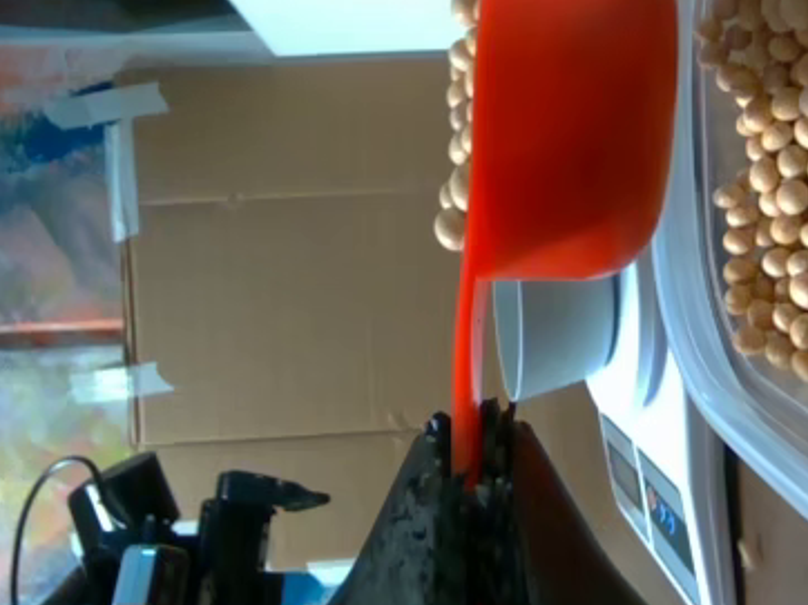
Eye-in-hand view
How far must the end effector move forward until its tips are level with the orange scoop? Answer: 2.9 cm
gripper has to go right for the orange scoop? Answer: yep
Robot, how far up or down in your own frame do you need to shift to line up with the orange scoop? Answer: 5.0 cm up
